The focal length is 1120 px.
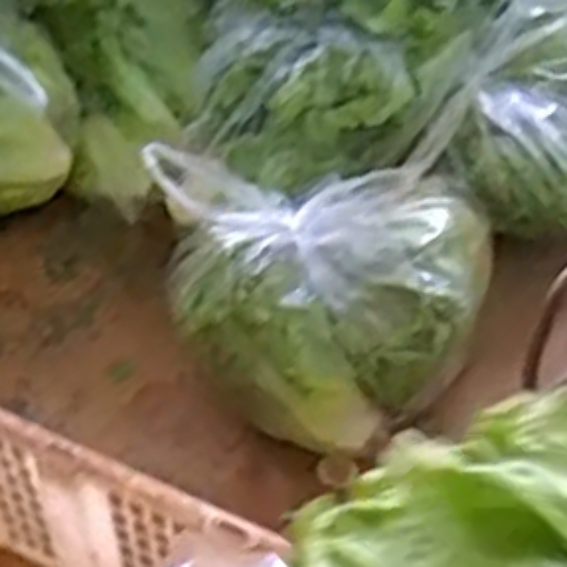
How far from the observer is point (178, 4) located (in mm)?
1100

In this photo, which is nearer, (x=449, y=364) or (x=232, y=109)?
(x=449, y=364)

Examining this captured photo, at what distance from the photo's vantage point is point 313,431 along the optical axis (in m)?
0.89

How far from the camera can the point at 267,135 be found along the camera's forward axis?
3.237ft

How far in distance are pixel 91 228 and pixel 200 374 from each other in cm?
22.8

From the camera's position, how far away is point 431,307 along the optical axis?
876 mm

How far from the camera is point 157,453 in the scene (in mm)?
913

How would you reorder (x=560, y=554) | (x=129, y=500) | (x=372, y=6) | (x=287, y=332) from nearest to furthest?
(x=560, y=554) < (x=129, y=500) < (x=287, y=332) < (x=372, y=6)

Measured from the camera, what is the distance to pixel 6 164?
1.04 metres

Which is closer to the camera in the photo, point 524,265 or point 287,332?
point 287,332

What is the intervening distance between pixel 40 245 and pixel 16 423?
0.44 m

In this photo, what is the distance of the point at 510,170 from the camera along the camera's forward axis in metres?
0.98

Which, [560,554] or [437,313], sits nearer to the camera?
[560,554]

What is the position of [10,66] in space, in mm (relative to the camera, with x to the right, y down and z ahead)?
(-231, -183, 966)

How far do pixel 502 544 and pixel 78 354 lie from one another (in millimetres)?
779

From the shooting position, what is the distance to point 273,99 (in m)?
0.98

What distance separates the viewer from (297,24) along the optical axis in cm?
98.2

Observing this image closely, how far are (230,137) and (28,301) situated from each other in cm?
25.2

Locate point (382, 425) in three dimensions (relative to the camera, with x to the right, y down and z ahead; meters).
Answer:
(0.080, 0.115, 0.899)

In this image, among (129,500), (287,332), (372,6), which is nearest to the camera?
(129,500)

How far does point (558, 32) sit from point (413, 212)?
245mm

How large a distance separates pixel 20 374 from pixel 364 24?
0.43m

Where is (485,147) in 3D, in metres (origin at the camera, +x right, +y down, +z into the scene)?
(0.176, -0.118, 0.990)
